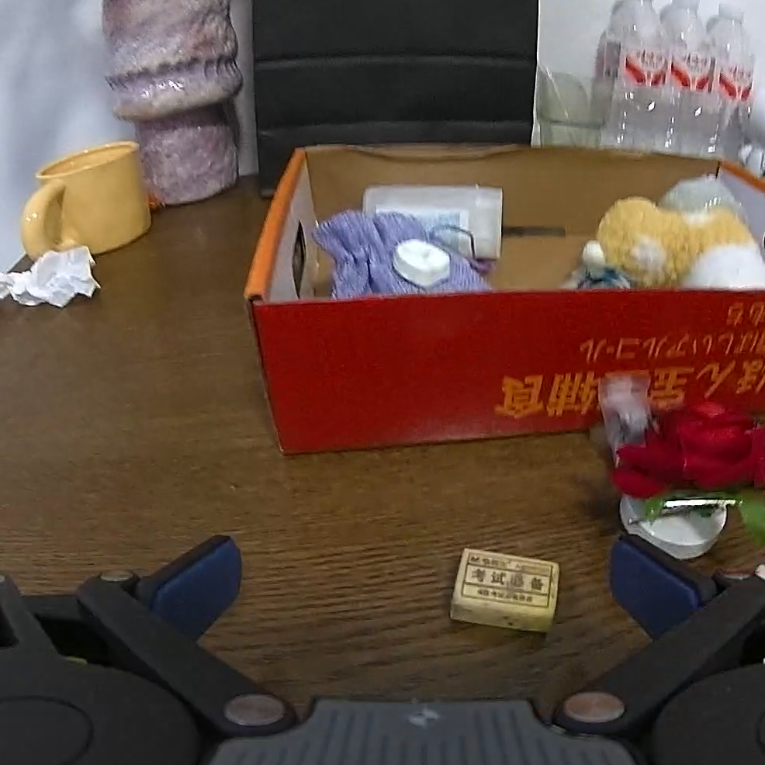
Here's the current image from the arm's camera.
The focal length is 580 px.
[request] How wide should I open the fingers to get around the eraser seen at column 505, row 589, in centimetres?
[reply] I'd put it at 3.2 centimetres.
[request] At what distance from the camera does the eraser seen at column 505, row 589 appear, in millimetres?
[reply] The camera is 170 millimetres from the eraser seen at column 505, row 589.
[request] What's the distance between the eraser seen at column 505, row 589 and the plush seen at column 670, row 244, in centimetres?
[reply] That's roughly 23.8 centimetres.
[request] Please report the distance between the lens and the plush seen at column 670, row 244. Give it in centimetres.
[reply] Depth: 31.1 centimetres.
